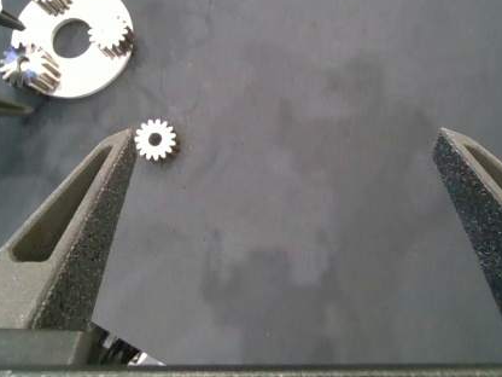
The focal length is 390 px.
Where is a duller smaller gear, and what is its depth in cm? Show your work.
Pixel: (30, 70)
Edge pixels: (26, 87), (35, 46)
Span in the image = sqrt((35 - 26)**2 + (87 - 46)**2) = 42 px
Physical span ~ 4.5 cm
Depth = focal length * physical span / span in the image = 390 * 4.5 / 42 = 41.8 cm
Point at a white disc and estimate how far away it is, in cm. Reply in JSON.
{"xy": [92, 69], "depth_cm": 43.3}
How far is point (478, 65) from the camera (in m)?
0.42
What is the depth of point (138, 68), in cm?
43.7
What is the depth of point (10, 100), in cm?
43.7
